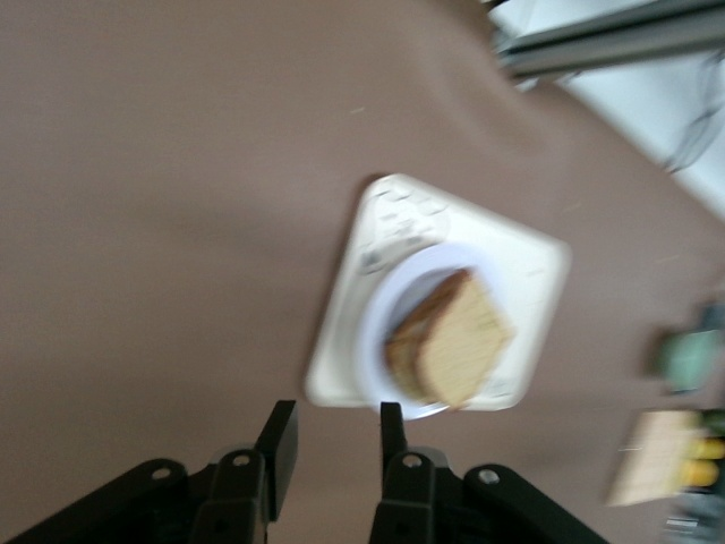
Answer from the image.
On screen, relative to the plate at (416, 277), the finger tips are lower.
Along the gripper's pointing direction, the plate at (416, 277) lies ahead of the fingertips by 38 centimetres.
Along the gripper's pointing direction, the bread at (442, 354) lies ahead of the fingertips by 33 centimetres.
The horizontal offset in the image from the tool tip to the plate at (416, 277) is 7 centimetres right.
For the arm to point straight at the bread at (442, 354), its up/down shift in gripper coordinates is 5 centimetres down.
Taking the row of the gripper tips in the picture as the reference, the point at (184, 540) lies below it.
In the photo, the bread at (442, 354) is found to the right of the gripper.
